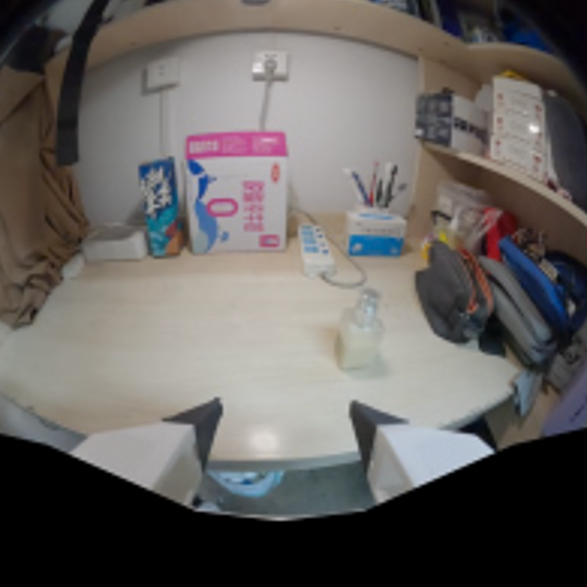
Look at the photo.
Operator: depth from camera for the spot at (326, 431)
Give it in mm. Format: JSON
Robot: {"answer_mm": 269}
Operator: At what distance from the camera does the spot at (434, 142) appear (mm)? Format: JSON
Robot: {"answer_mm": 498}
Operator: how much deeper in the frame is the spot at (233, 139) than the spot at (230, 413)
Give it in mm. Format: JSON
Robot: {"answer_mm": 175}
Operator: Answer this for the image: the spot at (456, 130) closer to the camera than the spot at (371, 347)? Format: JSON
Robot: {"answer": false}
